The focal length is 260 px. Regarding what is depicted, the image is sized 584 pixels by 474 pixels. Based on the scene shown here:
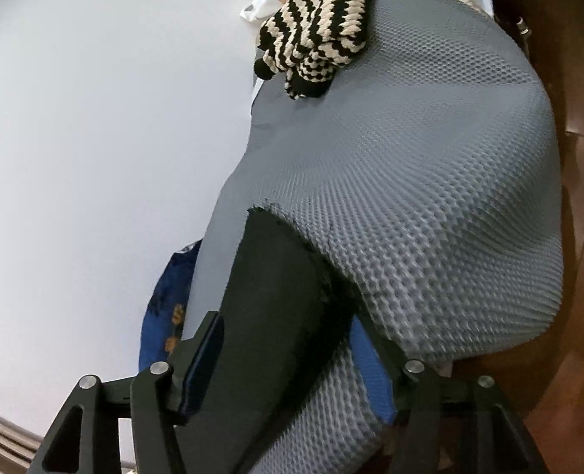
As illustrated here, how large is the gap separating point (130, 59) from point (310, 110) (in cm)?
55.5

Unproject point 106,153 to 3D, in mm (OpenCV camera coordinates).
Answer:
(-502, -237, 555)

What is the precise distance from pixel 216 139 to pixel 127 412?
27.51 inches

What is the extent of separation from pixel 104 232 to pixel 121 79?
44.0 cm

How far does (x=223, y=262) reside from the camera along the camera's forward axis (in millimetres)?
488

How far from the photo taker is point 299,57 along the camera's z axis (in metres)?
0.35

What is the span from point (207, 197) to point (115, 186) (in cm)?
27.3

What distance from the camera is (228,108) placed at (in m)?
0.65

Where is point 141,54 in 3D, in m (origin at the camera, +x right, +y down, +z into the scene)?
(-0.413, -0.518, 0.504)

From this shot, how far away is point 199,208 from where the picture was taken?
2.273ft

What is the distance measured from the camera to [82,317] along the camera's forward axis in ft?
2.05

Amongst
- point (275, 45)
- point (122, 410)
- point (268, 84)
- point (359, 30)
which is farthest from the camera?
point (268, 84)

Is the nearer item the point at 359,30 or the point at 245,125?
the point at 359,30

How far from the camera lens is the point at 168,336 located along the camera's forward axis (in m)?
0.66

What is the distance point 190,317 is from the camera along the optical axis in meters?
0.61

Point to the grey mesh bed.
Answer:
(436,199)

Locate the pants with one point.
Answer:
(283, 291)

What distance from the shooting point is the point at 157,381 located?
7.1cm

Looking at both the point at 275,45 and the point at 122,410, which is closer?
the point at 122,410
